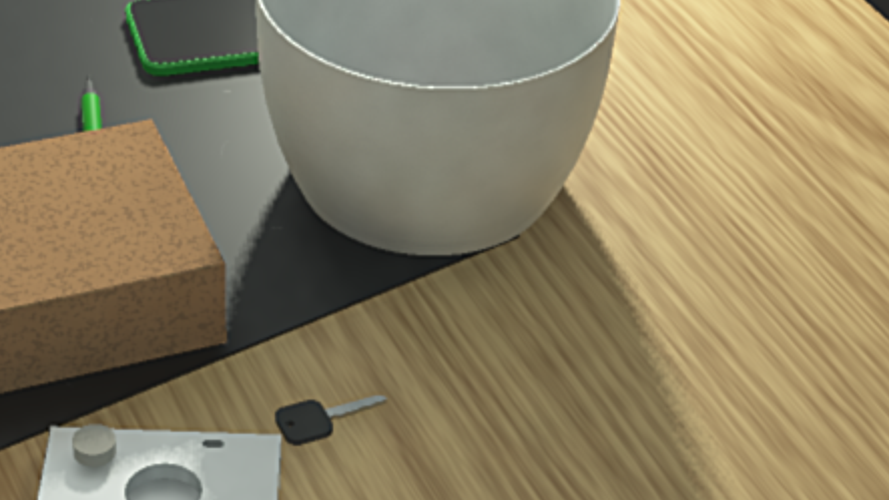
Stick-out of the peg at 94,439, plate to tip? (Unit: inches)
0.3 in

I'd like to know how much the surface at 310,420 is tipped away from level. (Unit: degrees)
0°

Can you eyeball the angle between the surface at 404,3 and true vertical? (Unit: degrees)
11°

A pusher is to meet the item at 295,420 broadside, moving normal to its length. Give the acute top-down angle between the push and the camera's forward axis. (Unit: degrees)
25°

